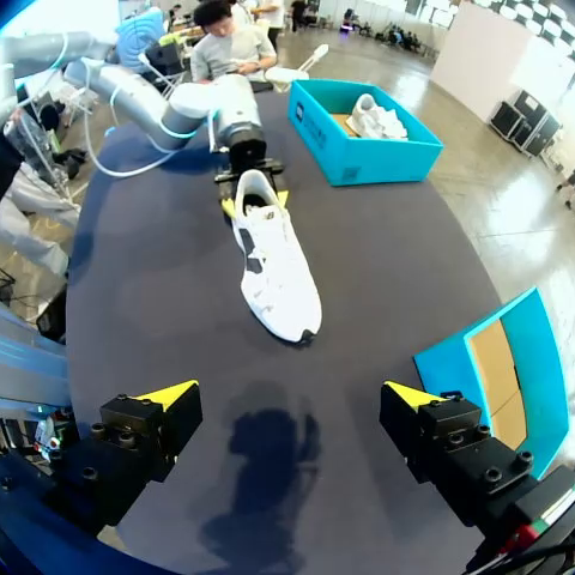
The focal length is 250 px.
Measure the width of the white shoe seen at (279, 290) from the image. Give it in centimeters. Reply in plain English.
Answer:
I'd say 9.2 centimeters.
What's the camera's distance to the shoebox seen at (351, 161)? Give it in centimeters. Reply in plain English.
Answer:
The depth is 47.7 centimeters.
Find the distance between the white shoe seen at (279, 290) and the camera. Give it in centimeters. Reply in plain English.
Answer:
It's about 35.8 centimeters away.
